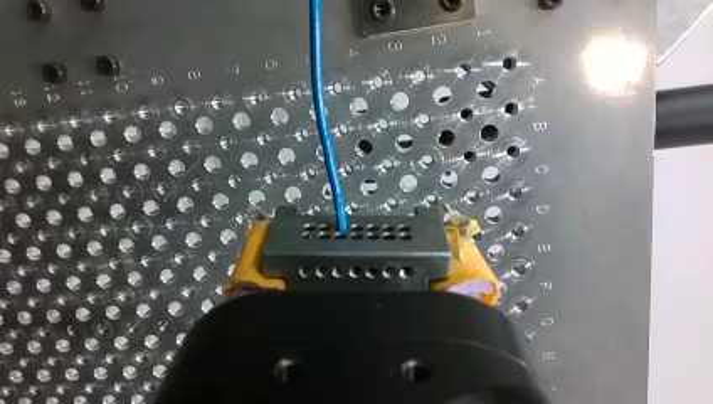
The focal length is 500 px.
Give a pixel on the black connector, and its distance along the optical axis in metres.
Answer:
(353, 251), 0.111 metres

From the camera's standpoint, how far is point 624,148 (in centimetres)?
25.5

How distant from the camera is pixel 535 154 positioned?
262 mm

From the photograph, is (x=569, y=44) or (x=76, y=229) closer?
(x=569, y=44)

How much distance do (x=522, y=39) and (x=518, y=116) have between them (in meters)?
0.037

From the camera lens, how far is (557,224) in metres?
0.270

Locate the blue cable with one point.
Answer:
[322, 110]

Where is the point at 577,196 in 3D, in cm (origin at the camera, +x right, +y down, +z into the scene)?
(11.4, -1.0, 26.4)

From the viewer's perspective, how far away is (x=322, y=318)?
84 millimetres

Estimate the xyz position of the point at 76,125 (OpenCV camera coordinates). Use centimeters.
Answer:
(-15.1, -4.8, 27.2)

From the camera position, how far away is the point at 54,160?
280 mm

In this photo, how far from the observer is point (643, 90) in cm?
24.6

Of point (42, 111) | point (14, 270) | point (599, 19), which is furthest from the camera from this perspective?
point (14, 270)

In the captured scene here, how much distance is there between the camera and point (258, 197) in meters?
0.271

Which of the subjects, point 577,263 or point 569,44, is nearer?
point 569,44

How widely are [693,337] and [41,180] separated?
384 mm

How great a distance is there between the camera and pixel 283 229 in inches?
4.74

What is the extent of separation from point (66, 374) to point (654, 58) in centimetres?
37.2

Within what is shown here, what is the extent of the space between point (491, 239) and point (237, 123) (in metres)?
0.149
